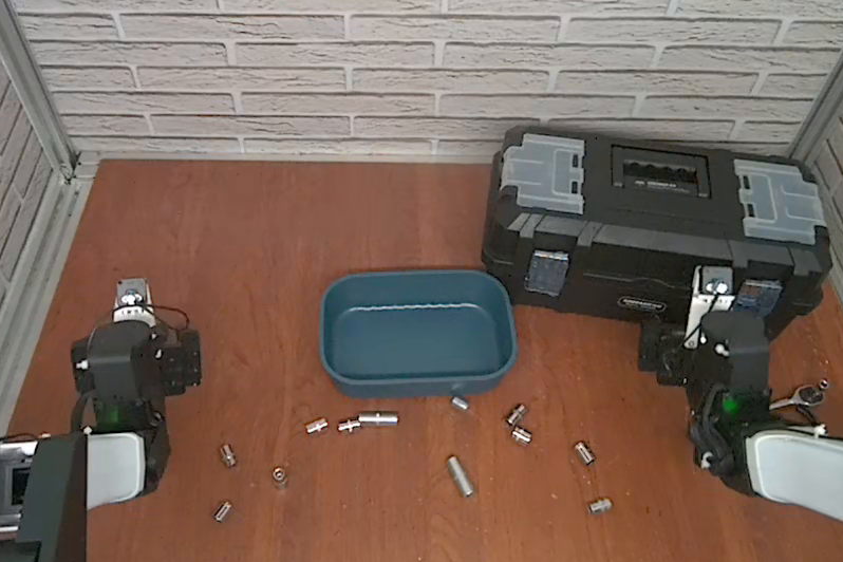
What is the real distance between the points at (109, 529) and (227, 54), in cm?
65.5
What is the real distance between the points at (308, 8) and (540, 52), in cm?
33.9
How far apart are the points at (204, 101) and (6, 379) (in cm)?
48.4
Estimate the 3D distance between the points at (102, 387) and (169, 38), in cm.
56.8
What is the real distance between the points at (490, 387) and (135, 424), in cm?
44.1
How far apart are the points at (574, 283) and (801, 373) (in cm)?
33.0
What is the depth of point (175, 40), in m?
1.10
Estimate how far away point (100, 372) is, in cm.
72.0
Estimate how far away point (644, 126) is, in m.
1.22
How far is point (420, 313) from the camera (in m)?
1.05
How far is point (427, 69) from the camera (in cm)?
114.1
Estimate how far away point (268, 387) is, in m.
0.98
